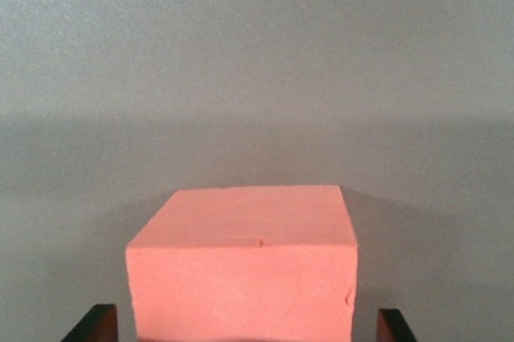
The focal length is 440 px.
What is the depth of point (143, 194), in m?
0.17
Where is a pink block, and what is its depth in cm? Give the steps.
Position in the image: (243, 271)
Endpoints: (133, 308), (352, 308)
Apparent span = 352 - 133 = 219 px
True span ≈ 5.5 cm
Depth = focal length * true span / apparent span = 440 * 5.5 / 219 = 11.1 cm
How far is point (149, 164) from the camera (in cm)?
16.6
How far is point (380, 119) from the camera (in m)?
0.15
